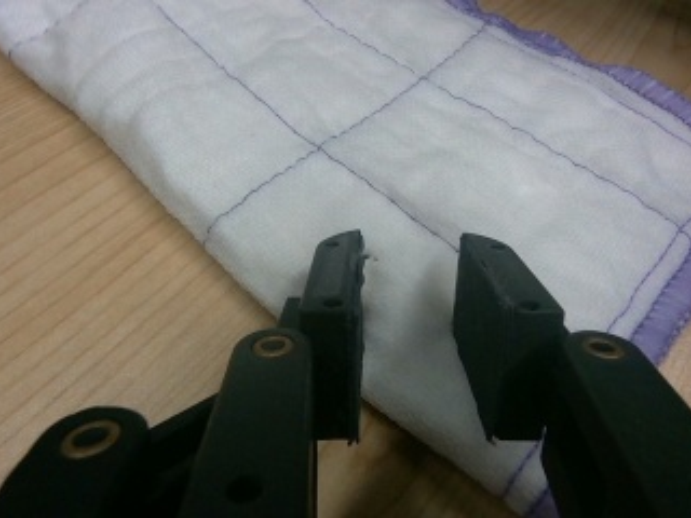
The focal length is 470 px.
Input: The cloth at pixel (x=428, y=130) — depth? (Unit: cm) Format: JSON
Output: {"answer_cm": 14.2}
Input: Camera-to-point at (x=312, y=298) range? (Unit: cm) Format: JSON
Output: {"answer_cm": 7.4}
Input: Which is farther away in this picture, the point at (x=378, y=63) or the point at (x=370, y=285)? Format: JSON
Output: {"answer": "point at (x=378, y=63)"}
Input: Tell me how far it is between the cloth at pixel (x=428, y=130) and the point at (x=312, y=298). (Unit: cm) Format: JSON
Output: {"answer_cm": 8.8}
Input: How far is the point at (x=653, y=216) from the point at (x=627, y=244)? (Unit: cm) Format: JSON
Output: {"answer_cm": 1.4}
Input: What's the range from the camera to the point at (x=653, y=216)? (Unit: cm) Format: JSON
Output: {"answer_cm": 12.3}
Input: How far apart, point to point, are the point at (x=378, y=63) and the point at (x=370, y=285)? (Unit: cm) Format: JSON
Output: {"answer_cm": 8.6}
